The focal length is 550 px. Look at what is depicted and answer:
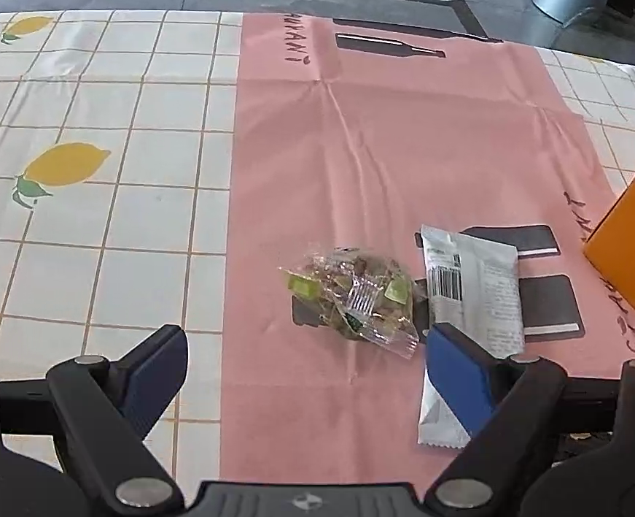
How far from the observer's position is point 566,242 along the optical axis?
341 mm

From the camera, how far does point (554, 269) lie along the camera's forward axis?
326 millimetres

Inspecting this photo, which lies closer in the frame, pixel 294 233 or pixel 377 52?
pixel 294 233

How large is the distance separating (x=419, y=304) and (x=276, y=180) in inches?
4.61

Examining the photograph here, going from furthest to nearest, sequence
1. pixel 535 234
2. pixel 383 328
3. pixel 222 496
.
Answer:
pixel 535 234
pixel 383 328
pixel 222 496

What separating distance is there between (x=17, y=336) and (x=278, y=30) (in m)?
0.328

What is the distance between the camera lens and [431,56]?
0.446 metres

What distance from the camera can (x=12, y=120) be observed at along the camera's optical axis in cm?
33.2

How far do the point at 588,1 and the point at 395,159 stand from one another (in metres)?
1.511

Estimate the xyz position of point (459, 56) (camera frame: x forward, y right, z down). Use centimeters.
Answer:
(45.4, 12.9, -17.9)

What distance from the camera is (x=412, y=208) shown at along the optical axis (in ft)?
1.110

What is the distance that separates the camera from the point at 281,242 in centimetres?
30.9

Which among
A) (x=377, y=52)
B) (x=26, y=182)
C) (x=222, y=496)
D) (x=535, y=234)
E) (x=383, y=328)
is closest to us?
(x=222, y=496)

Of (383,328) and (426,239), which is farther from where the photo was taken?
(426,239)

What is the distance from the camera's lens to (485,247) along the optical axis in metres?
0.325

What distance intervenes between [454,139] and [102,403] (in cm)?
34.7

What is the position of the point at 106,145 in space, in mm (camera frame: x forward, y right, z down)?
(333, -138, -72)

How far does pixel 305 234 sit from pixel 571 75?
0.343 meters

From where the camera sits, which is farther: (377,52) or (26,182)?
(377,52)

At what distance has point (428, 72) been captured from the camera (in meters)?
0.431

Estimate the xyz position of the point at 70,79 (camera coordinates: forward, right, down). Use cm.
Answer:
(36.6, -18.7, -13.2)

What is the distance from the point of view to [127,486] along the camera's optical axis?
0.209 feet

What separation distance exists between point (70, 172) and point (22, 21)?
21.3 centimetres
